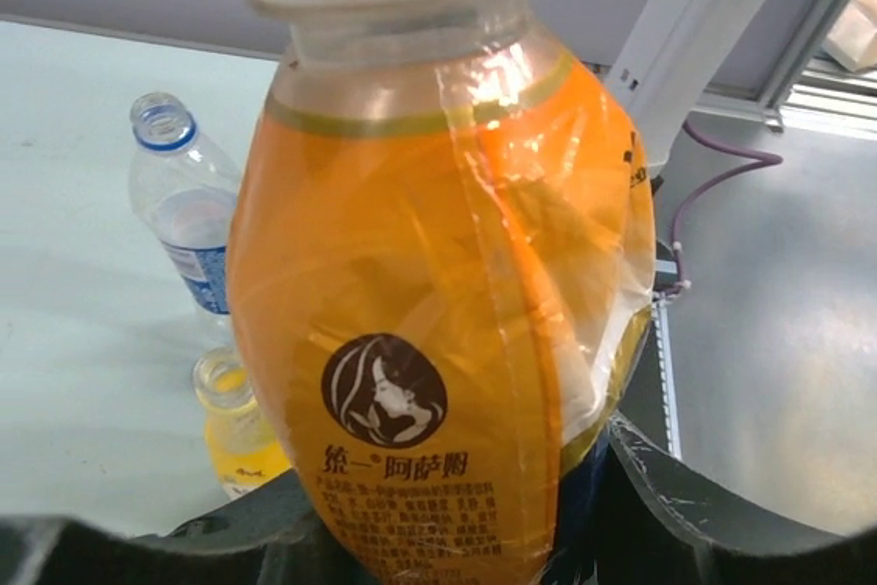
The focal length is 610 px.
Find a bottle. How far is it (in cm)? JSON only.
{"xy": [184, 181], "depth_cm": 34.8}
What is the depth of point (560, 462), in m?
0.083
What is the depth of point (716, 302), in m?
0.598
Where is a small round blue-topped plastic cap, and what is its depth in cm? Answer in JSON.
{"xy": [164, 126], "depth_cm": 32.4}
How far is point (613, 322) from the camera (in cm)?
8.3
